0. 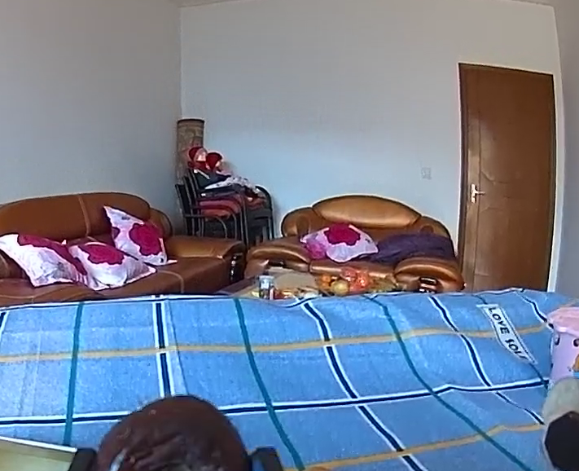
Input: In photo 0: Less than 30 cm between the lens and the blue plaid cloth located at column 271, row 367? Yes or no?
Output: no
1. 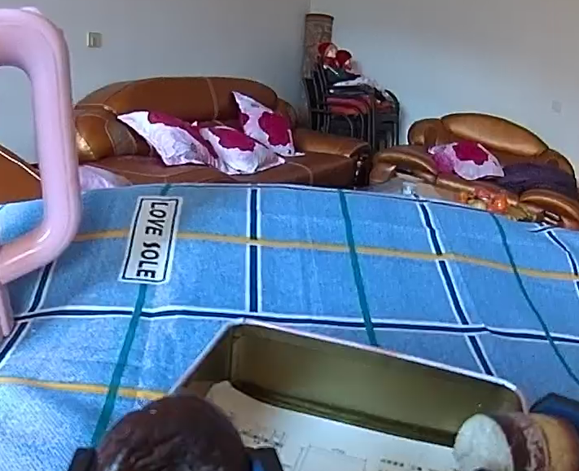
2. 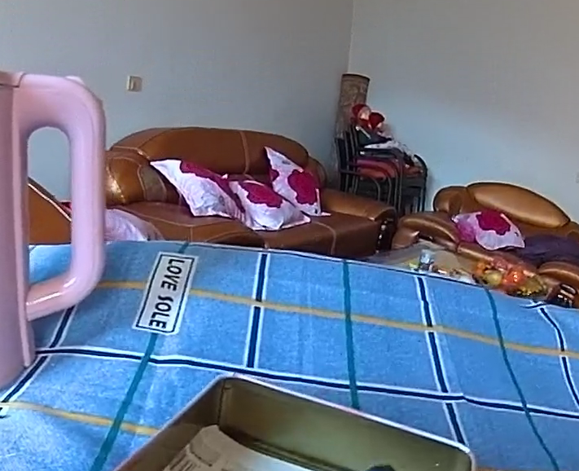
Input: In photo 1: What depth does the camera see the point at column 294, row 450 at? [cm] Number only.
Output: 22
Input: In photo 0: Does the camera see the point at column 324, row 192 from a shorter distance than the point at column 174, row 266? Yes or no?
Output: no
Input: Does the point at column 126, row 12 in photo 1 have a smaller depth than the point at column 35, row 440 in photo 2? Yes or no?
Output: no
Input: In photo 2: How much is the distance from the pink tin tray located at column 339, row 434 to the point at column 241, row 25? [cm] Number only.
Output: 348
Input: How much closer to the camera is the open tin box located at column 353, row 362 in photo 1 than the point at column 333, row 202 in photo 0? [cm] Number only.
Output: 387
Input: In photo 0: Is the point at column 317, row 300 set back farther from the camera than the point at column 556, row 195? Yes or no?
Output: no
